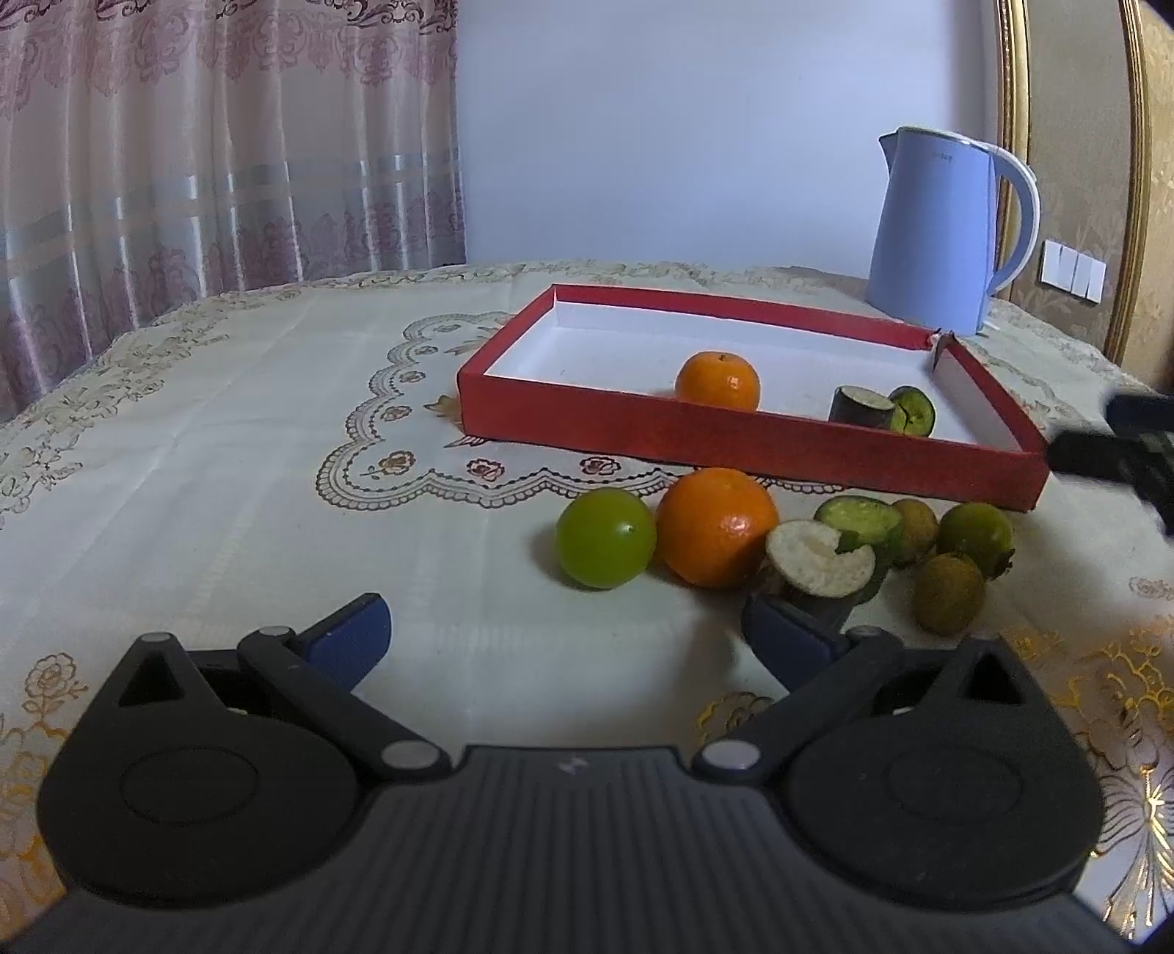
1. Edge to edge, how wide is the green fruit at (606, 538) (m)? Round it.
The green fruit at (606, 538): about 0.03 m.
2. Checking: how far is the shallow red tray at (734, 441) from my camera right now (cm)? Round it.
24 cm.
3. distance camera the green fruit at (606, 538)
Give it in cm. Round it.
The depth is 17 cm.
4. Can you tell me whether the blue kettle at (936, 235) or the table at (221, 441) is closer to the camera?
I'd say the table.
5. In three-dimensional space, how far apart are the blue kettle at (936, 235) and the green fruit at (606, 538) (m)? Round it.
Around 0.55 m.
